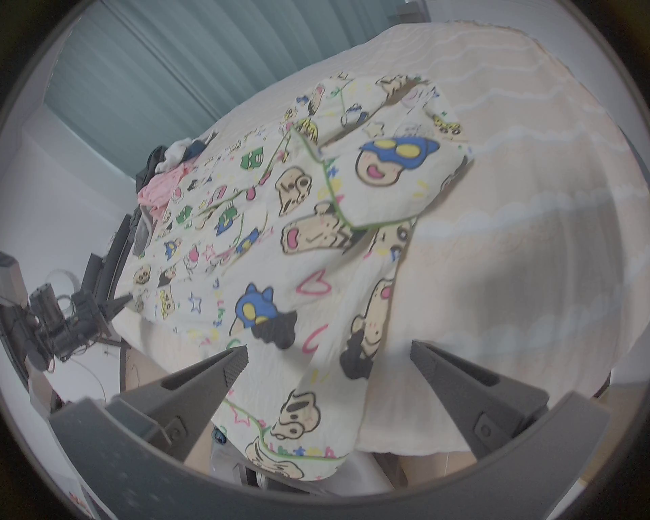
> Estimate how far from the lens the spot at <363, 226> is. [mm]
Approximately 106 mm.
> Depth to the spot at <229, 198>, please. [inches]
I'd say 8.8 in.
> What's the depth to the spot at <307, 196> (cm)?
Roughly 14.4 cm.
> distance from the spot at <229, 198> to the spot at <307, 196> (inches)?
Close to 5.8 in.
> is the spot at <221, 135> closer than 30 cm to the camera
no
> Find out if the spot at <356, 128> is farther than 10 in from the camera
no
